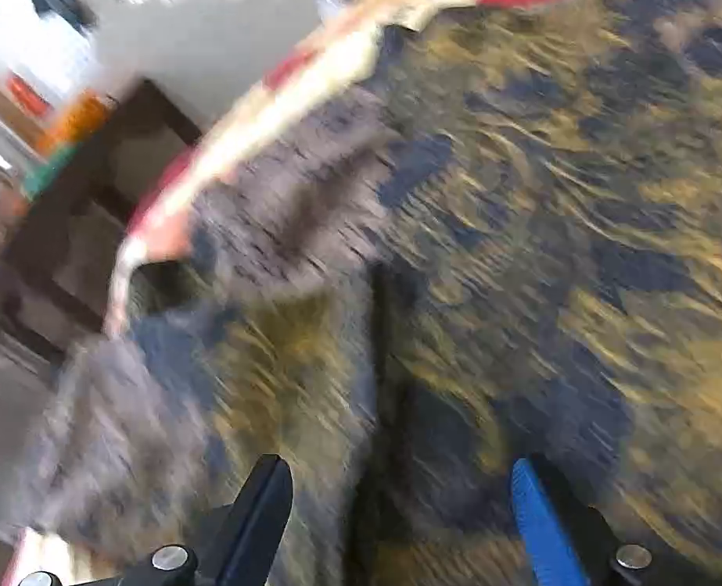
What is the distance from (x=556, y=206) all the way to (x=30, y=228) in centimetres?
153.4

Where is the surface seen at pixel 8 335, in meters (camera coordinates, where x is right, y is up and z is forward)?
(-1.476, -0.134, 1.618)

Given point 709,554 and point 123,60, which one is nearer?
point 709,554

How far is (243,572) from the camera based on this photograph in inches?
3.02

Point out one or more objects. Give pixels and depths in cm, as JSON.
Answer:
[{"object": "garment", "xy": [674, 245], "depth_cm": 11.1}]

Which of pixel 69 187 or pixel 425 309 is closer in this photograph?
pixel 425 309

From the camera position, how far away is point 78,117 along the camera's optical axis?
1460 millimetres

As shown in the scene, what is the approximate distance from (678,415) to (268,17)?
143.5 centimetres

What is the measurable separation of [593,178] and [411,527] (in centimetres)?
12.2

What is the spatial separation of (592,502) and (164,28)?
1686 mm

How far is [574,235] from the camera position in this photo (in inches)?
5.31

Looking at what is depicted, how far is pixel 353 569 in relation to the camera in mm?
132

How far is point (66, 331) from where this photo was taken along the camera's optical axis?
1.77 meters

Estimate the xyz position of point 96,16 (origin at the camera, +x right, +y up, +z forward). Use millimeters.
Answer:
(-934, 984, 1302)

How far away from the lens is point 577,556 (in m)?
0.07

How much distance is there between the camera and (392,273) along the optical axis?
0.597 ft

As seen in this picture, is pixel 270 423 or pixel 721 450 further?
pixel 270 423

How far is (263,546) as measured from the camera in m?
0.09
